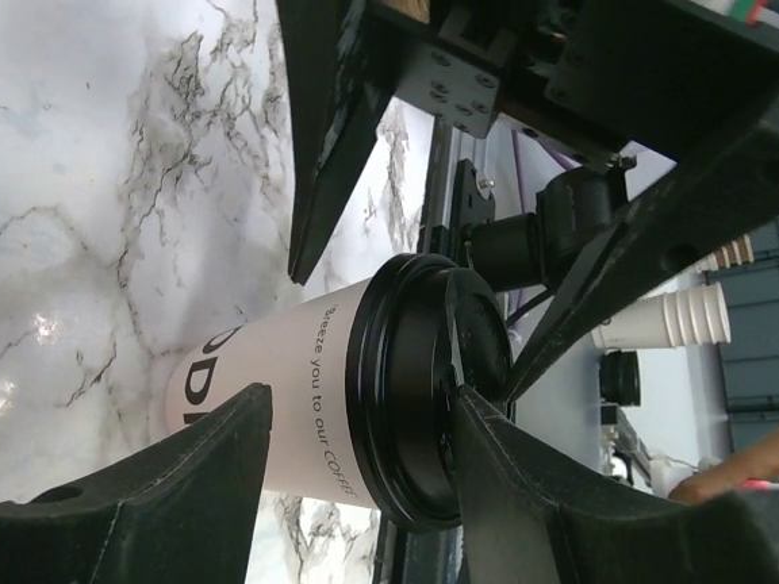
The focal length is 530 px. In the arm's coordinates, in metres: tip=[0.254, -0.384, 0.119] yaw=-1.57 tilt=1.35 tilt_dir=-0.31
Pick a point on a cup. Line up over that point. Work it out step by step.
Cup: at (355, 361)
Going straight down, the gripper lands at: (358, 397)
Error right in the picture ≈ -0.007 m
Error up in the picture ≈ 0.009 m
Picture right, in the arm's axes = (cos(yaw), sin(yaw)) = (cos(-1.57), sin(-1.57)) = (0.001, -1.000)
Picture up, in the arm's axes = (-sin(yaw), cos(yaw)) = (1.000, 0.001)
Move = error right × picture right + error up × picture up = -0.007 × (0.001, -1.000) + 0.009 × (1.000, 0.001) = (0.009, 0.007) m
Target = tip + move = (0.254, -0.384) + (0.009, 0.007) = (0.263, -0.377) m
Distance to move = √(0.009² + 0.007²) = 0.011 m
Lined up to begin with (within 0.02 m)? 0.011 < 0.02, so yes
